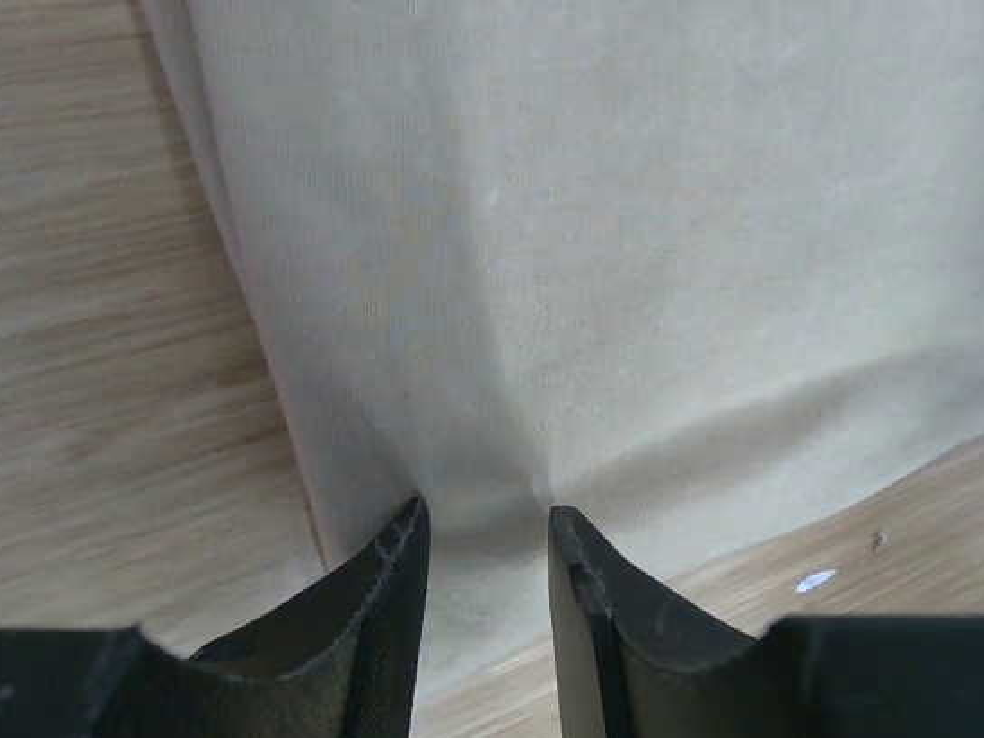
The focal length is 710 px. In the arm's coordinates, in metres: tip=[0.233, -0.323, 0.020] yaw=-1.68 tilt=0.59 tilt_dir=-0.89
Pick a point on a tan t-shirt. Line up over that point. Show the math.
Tan t-shirt: at (613, 234)
Going straight down, the gripper lands at: (476, 504)
Offset right in the picture ≈ 0.031 m
Offset up in the picture ≈ 0.056 m
Picture right, in the arm's axes = (cos(yaw), sin(yaw)) = (cos(-1.68), sin(-1.68)) = (-0.109, -0.994)
Picture up, in the arm's axes = (-sin(yaw), cos(yaw)) = (0.994, -0.109)
Move = offset right × picture right + offset up × picture up = 0.031 × (-0.109, -0.994) + 0.056 × (0.994, -0.109) = (0.052, -0.037) m
Target = tip + move = (0.233, -0.323) + (0.052, -0.037) = (0.285, -0.360) m
Length of the move = √(0.052² + (-0.037)²) = 0.064 m
Lined up already (within 0.02 m)? 0.064 ≥ 0.02, so no
